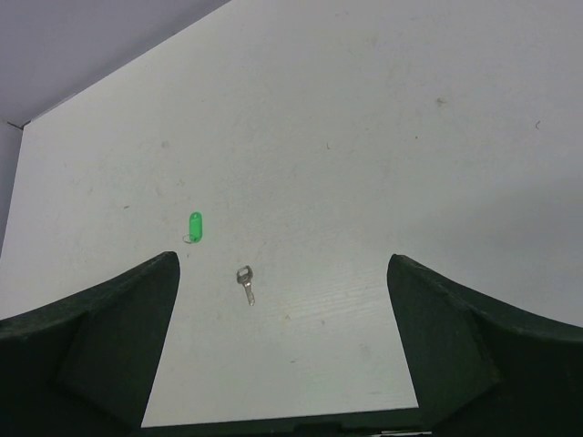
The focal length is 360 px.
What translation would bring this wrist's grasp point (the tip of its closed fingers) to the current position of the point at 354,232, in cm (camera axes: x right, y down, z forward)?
(7.9, -0.1, 27.2)

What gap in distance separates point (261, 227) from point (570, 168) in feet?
1.128

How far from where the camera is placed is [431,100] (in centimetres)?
42.6

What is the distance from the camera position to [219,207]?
0.526m

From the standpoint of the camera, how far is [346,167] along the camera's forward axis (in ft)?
1.482

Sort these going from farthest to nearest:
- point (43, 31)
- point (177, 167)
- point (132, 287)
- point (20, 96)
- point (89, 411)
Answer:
point (20, 96) → point (43, 31) → point (177, 167) → point (132, 287) → point (89, 411)

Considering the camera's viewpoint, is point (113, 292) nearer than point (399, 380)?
Yes

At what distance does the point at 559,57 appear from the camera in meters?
0.375

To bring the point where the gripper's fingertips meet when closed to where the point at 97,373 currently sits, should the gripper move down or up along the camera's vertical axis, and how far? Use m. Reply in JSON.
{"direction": "down", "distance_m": 0.019}

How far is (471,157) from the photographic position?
0.386 meters

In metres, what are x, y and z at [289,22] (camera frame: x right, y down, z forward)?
(-0.001, -0.316, 0.577)

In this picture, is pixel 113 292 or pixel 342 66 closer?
pixel 113 292

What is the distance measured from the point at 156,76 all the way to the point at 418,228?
0.586m

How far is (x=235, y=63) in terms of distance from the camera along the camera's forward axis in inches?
23.90

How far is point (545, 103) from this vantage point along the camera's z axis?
368 millimetres

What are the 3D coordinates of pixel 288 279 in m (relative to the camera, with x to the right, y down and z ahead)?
(-0.002, 0.076, 0.442)

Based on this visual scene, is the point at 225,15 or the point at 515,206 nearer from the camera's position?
the point at 515,206

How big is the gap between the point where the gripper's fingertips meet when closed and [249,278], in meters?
0.328

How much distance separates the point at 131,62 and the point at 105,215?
348 mm

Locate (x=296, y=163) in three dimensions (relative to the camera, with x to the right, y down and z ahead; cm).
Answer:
(0.9, -7.3, 48.8)

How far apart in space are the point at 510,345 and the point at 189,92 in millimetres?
662

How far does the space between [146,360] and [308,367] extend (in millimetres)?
314

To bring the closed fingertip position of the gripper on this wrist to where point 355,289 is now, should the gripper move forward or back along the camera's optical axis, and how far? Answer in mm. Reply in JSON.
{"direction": "forward", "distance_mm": 251}

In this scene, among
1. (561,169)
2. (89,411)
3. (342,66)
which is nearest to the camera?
(89,411)

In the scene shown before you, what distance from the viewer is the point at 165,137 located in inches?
24.90

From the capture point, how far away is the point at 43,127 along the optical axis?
2.810 ft

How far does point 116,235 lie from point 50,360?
599mm
